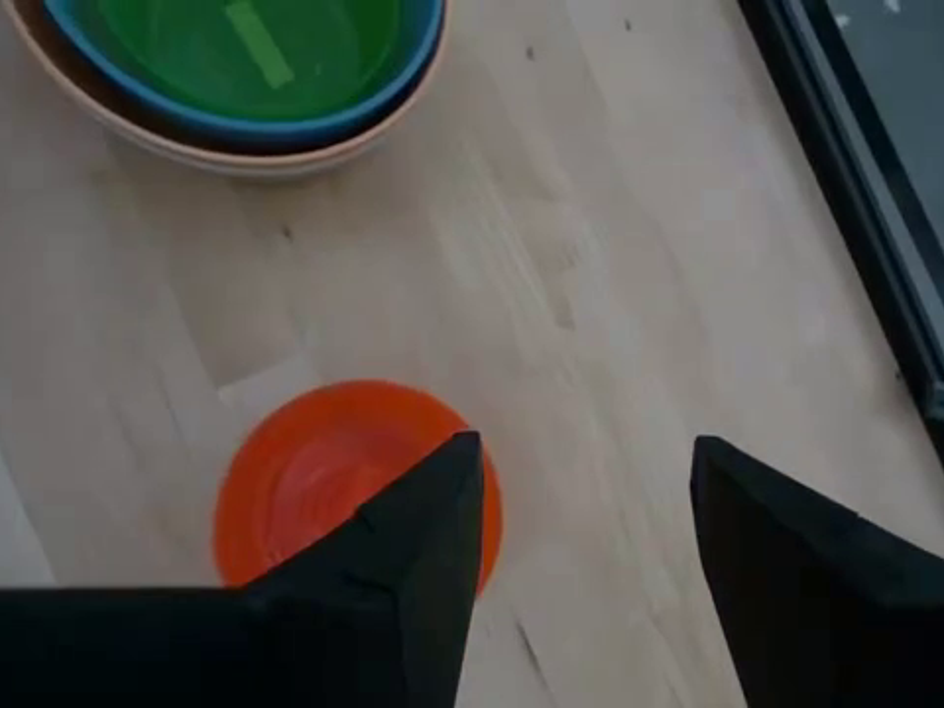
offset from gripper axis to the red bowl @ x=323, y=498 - left by 10.4 cm, down by 11.4 cm
